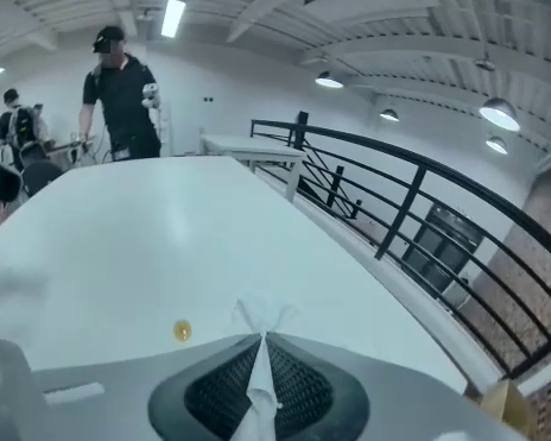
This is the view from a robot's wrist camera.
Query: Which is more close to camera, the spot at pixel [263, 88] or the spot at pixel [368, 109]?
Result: the spot at pixel [263, 88]
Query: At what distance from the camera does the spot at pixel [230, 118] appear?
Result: 358 cm
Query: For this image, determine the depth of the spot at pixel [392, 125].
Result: 425 cm
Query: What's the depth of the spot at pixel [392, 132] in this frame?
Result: 428 cm
